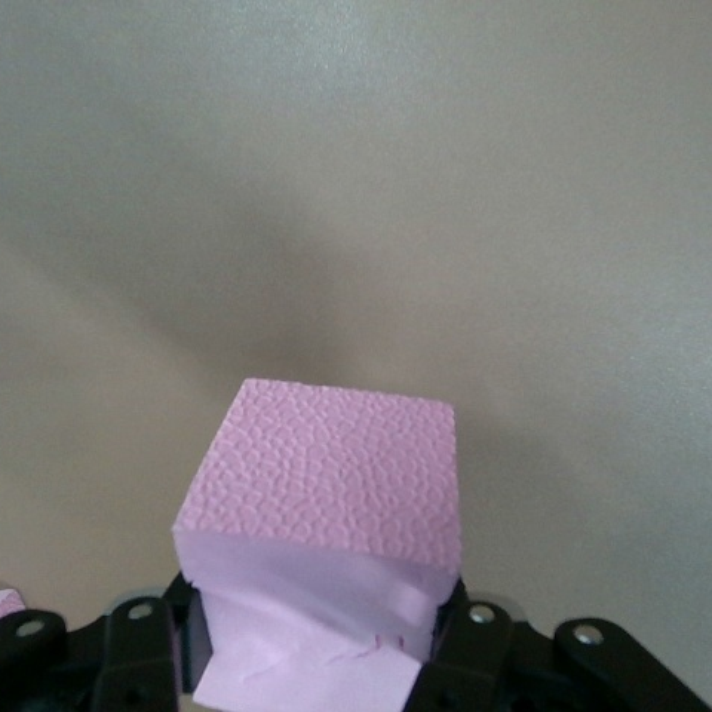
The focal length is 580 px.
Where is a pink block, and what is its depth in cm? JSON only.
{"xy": [316, 530], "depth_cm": 11.7}
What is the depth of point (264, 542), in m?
0.115
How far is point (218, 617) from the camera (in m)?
0.126
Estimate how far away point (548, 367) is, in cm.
25.2
